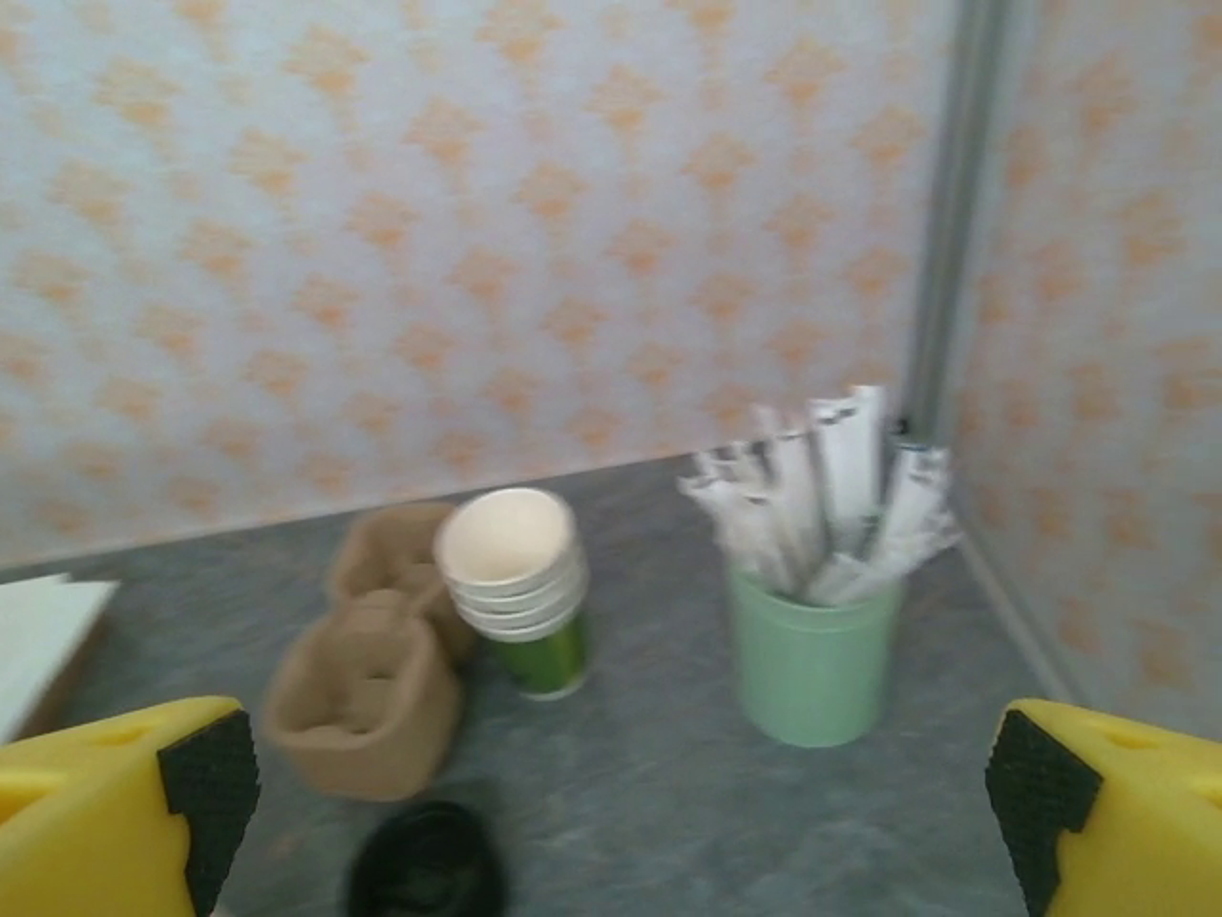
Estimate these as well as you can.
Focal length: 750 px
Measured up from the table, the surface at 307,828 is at 0 mm.
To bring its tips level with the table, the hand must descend 426 mm.
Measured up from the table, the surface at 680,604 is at 0 mm.
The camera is 513 mm above the table.
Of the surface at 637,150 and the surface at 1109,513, the surface at 1109,513 is lower.
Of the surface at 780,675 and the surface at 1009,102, the surface at 780,675 is lower.
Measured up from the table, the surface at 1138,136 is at 329 mm.
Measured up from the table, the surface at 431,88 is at 375 mm.
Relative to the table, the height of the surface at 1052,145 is 298 mm.
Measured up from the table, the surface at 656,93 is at 345 mm.
